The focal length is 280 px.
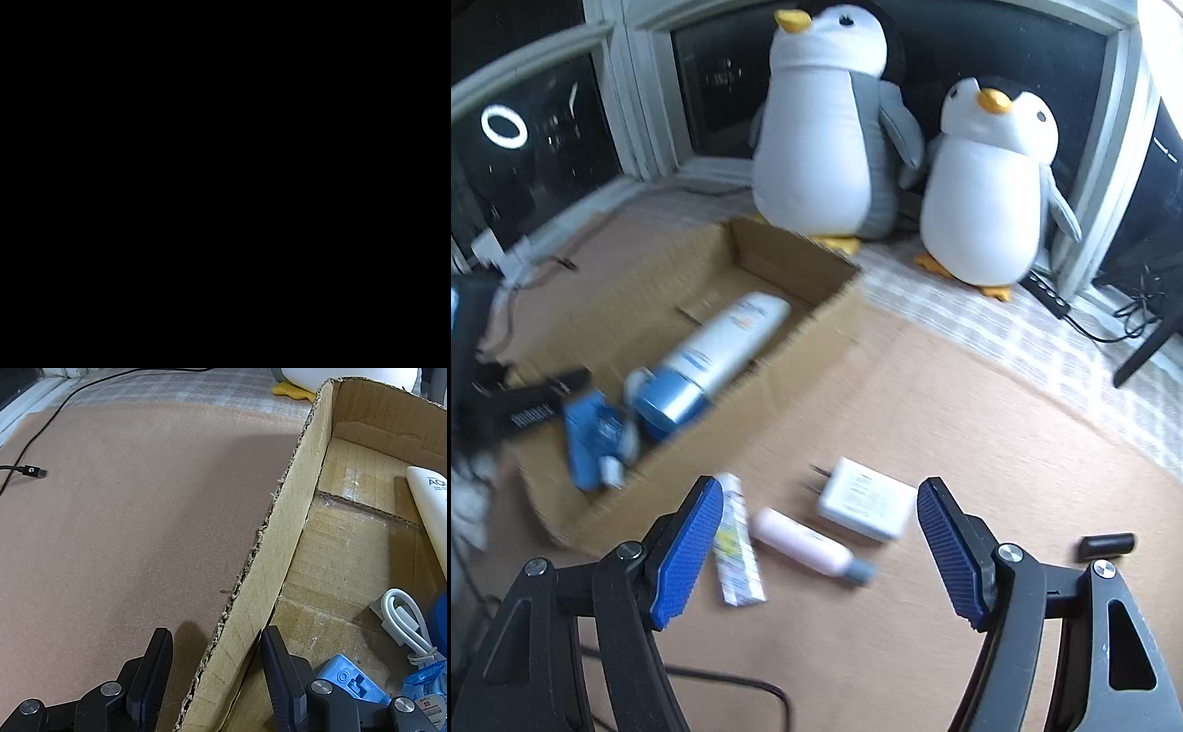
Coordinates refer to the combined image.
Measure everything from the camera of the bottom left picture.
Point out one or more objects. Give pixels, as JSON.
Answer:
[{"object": "cardboard box", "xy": [269, 552]}, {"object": "small clear bottle", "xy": [438, 693]}]

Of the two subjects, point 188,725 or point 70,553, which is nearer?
point 188,725

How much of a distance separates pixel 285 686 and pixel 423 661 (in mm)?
84

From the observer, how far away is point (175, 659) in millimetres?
131

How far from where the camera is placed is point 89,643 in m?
0.137

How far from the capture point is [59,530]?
0.602 feet

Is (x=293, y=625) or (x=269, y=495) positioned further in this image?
(x=269, y=495)

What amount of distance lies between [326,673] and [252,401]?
267mm

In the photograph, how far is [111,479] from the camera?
20.9cm

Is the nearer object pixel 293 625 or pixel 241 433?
pixel 293 625

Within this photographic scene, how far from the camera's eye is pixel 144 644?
5.36 inches

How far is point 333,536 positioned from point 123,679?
13.7 cm

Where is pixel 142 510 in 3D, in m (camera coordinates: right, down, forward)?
(-0.056, -0.027, 0.187)

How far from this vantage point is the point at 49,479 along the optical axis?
8.65 inches

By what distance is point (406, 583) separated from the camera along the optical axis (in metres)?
0.141

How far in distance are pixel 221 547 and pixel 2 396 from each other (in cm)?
44.8

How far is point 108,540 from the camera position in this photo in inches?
6.88

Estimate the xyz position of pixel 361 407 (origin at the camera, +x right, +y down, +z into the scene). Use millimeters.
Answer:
(114, -118, 191)
